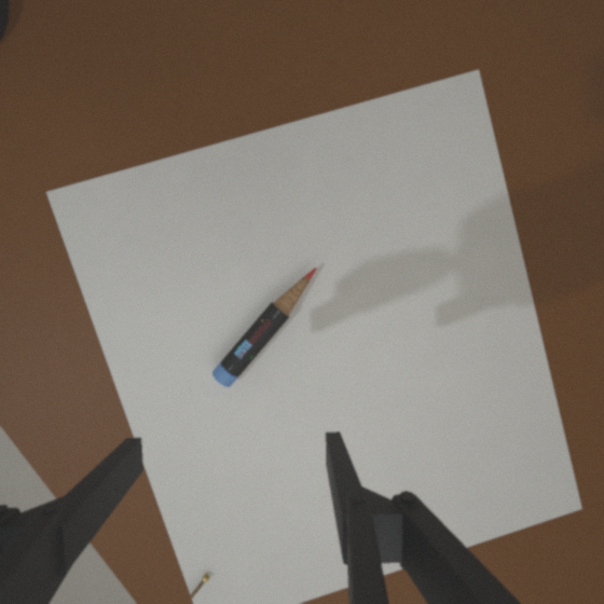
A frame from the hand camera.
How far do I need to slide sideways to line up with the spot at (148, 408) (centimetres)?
8.5 cm to the left
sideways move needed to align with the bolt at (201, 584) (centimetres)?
4.7 cm to the left
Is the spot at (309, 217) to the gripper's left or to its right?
right
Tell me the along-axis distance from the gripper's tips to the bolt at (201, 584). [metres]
~0.111 m
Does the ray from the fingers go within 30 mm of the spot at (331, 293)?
no
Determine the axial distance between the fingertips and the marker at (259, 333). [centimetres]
~10.2 cm
